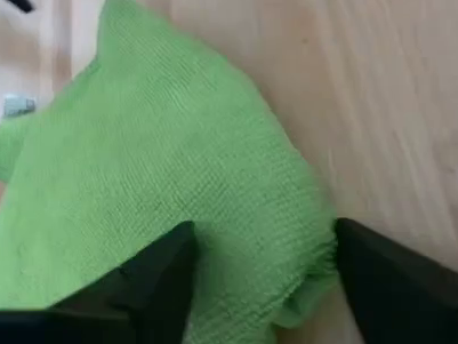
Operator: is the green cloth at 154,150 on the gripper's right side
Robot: No
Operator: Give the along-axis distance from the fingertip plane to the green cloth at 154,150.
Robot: 29 mm
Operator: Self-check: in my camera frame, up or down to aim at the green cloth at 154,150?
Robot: Up
